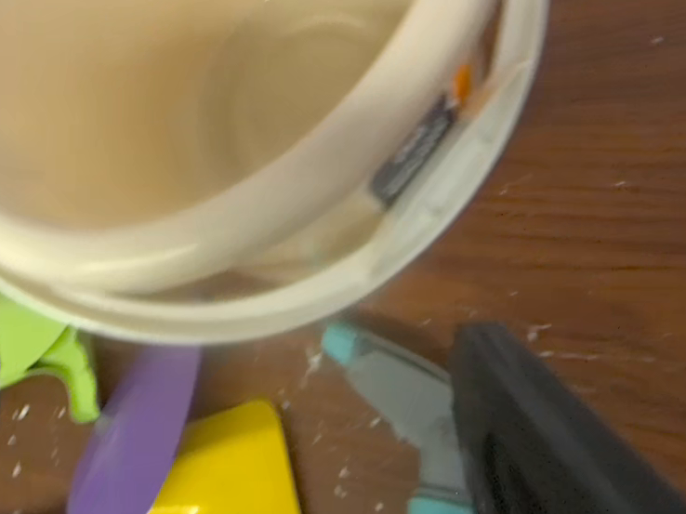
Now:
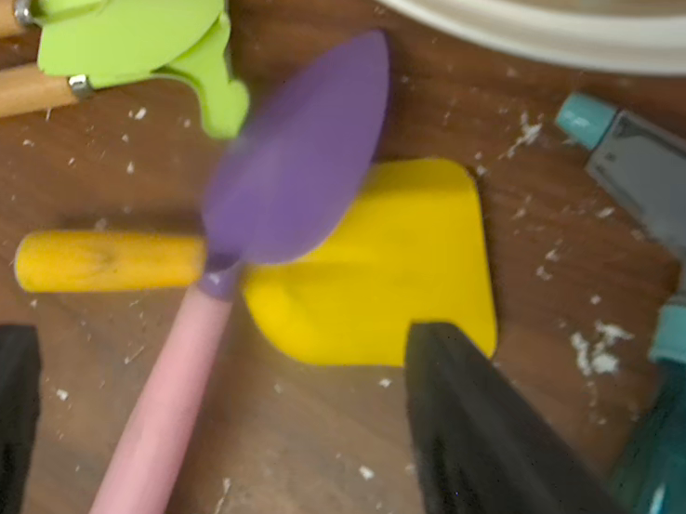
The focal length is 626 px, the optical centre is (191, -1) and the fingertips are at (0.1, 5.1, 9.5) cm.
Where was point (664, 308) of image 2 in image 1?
[409, 502]
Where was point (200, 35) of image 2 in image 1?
[63, 327]
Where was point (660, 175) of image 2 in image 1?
[391, 382]
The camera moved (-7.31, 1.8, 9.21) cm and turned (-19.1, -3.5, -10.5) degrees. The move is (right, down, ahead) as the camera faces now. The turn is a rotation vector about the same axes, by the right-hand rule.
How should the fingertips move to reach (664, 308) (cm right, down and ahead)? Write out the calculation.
Same point in image 1: (409, 502)
Lens distortion: small
Corrected for the turn = (409, 502) rotated by (19.1, 3.5, 10.5) degrees = (346, 256)
Shift in x = 346 − 664 = -318 px
Pixels from centre = 346 − 191 = 155 px
Depth = (focal length × move right − pixels from centre × move ahead) / shift = (626 × (-7.31) − 155 × 9.21) / (-318) = (-4576.06 − 1427.55) / (-318) = -6003.61 / (-318) = 18.9 cm
Right of the camera ≈ 14.3 cm
Down from the camera ≈ 8.7 cm
From the fingertips = (right, down, depth) − fingertips = (14.3, 8.7, 18.9) − (0.1, 5.1, 9.5) = (14.2, 3.6, 9.4) cm
If I closed now, would that point be between the fingertips? no
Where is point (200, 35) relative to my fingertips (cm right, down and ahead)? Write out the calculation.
Same point in image 1: (63, 327)
Lens distortion: small
Corrected for the turn = (63, 327) rotated by (19.1, 3.5, 10.5) degrees = (80, 71)
Shift in x = 80 − 200 = -120 px
Pixels from centre = 80 − 191 = -111 px
Depth = (focal length × move right − pixels from centre × move ahead) / shift = (626 × (-7.31) − (-111) × 9.21) / (-120) = (-4576.06 − (-1022.31)) / (-120) = -3553.75 / (-120) = 29.6 cm
Right of the camera = (x − centre x) × depth / focal length = (200 − 191) × 29.6 / 626 = 0.4 cm
Down from the camera = (y − centre y) × depth / focal length = (35 − (-1)) × 29.6 / 626 = 1.7 cm
From the fingertips = (right, down, depth) − fingertips = (0.4, 1.7, 29.6) − (0.1, 5.1, 9.5) = (0.3, -3.4, 20.1) cm
If I closed now, would that point be between the fingertips? no
